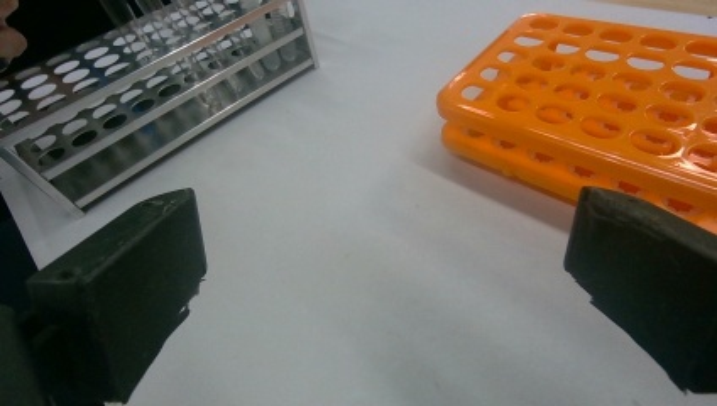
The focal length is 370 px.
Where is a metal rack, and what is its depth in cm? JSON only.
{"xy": [200, 48], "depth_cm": 27.8}
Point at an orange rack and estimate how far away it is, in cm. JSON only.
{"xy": [579, 107], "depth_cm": 19.0}
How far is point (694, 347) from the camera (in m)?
0.06
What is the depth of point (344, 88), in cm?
32.8
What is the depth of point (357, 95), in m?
0.32
